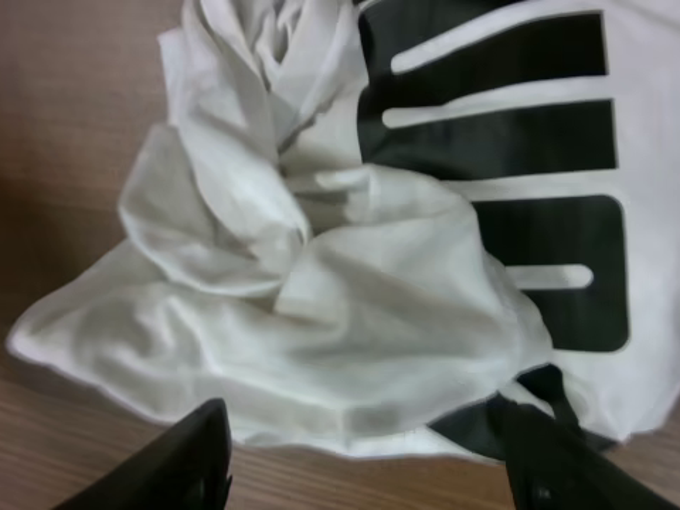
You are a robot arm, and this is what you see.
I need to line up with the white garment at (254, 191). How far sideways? Left: 4.6 cm
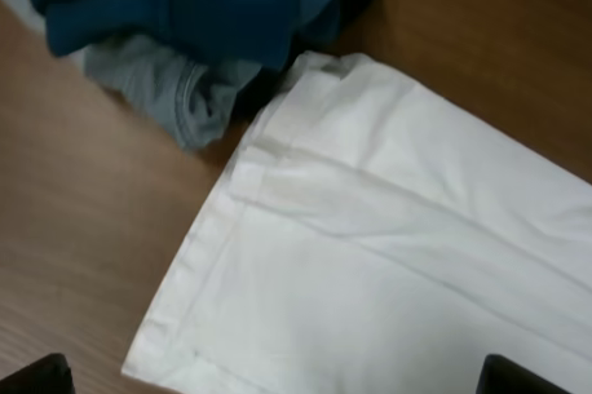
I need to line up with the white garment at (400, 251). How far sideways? Right: 10.2 cm
